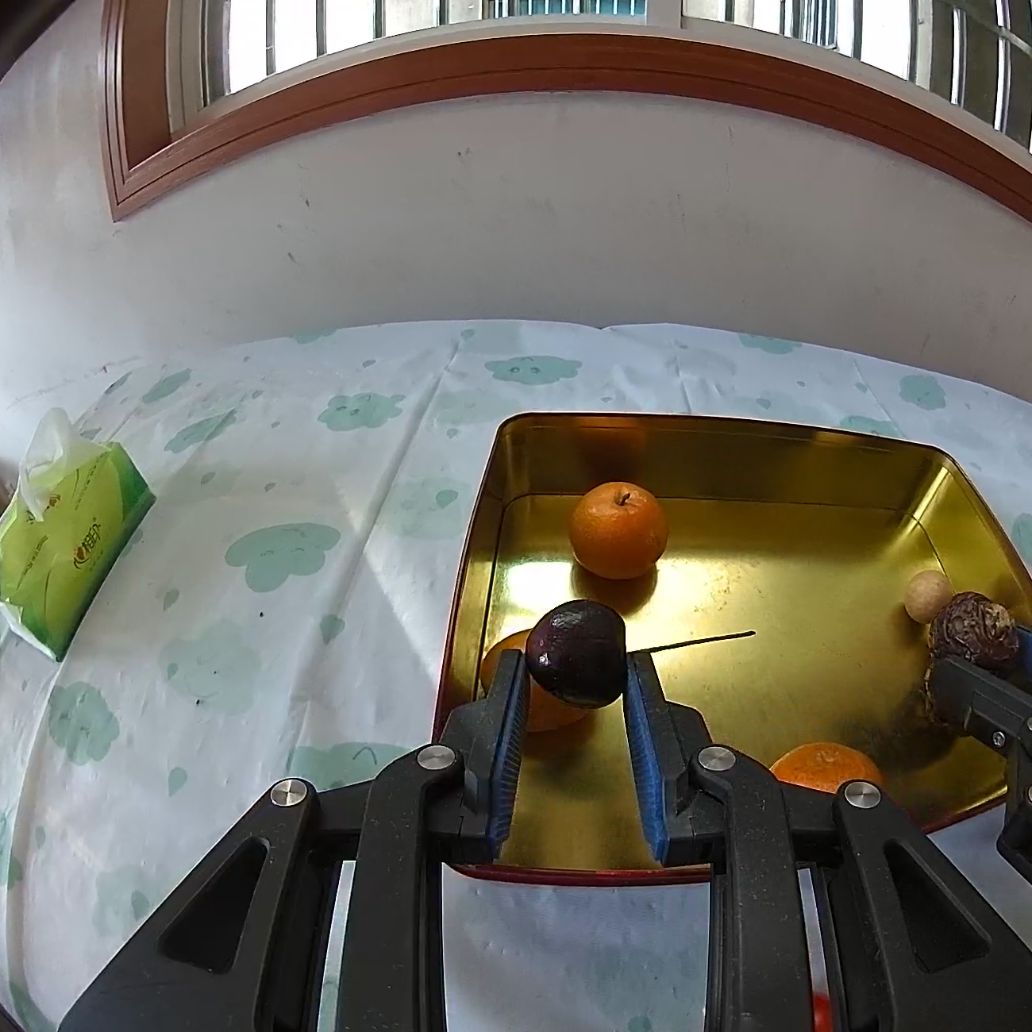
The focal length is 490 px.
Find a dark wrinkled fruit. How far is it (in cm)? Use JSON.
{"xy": [577, 657], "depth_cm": 11.1}
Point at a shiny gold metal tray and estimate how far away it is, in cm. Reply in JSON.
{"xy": [802, 532], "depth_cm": 22.8}
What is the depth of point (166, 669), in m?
0.164
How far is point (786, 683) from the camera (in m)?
0.175
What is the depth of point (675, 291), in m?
0.474
